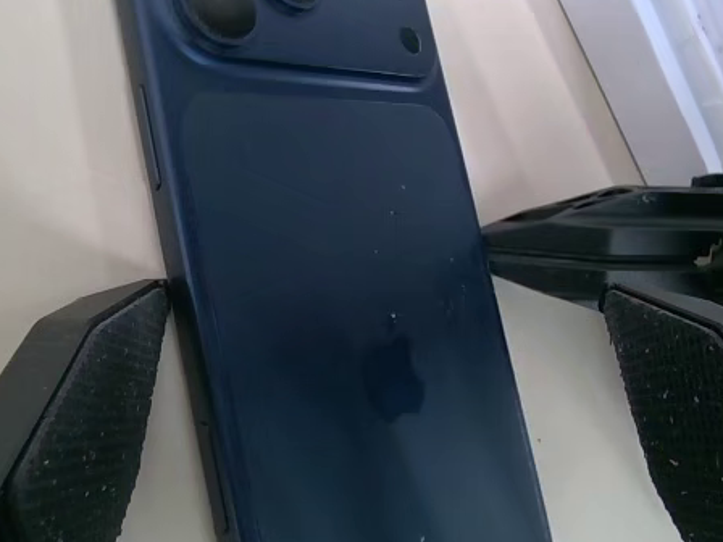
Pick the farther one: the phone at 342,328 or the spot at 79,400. the phone at 342,328
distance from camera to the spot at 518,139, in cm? 17.7 cm
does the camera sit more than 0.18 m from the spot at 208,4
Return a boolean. false
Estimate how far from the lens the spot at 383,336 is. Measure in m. 0.117 m
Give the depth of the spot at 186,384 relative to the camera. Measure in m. 0.098 m
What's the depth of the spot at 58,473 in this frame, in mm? 63 mm
